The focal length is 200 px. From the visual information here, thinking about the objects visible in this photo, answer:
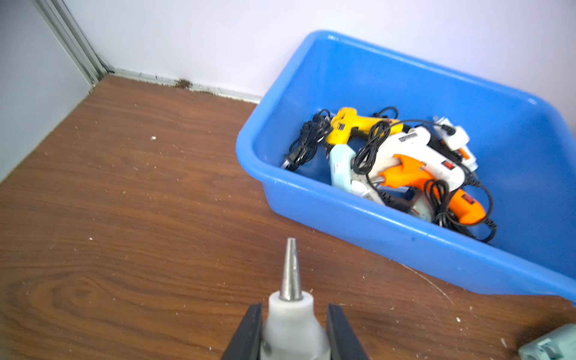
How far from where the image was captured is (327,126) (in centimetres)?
33.4

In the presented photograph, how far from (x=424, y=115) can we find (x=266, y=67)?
0.31 meters

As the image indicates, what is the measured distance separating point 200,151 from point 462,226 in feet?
1.32

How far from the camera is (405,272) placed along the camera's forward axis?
28.4 cm

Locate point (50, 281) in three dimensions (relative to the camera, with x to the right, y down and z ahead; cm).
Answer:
(-27.8, 9.5, 23.5)

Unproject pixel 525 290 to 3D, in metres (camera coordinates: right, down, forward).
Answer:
(0.241, 0.091, 0.204)

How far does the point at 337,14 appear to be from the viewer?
0.31 m

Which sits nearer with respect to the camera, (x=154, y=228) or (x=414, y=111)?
(x=154, y=228)

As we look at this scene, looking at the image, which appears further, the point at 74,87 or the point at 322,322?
the point at 74,87

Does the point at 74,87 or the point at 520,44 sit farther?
the point at 74,87

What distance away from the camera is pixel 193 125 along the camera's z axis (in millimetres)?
375

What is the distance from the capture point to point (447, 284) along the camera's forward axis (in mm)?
281

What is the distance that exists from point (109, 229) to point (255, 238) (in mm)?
194

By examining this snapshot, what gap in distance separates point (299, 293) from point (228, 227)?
8.95 inches

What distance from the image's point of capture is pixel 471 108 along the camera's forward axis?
33.8 cm

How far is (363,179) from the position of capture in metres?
0.29

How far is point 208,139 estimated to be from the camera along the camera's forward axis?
364mm

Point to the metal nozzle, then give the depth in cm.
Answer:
[290, 270], 8.2 cm
